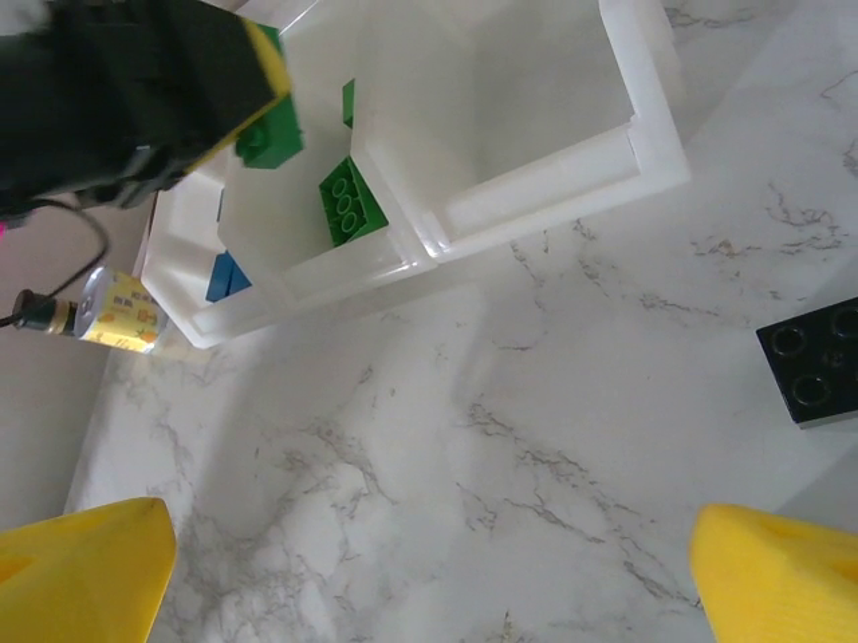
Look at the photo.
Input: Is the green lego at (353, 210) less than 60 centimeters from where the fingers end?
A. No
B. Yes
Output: B
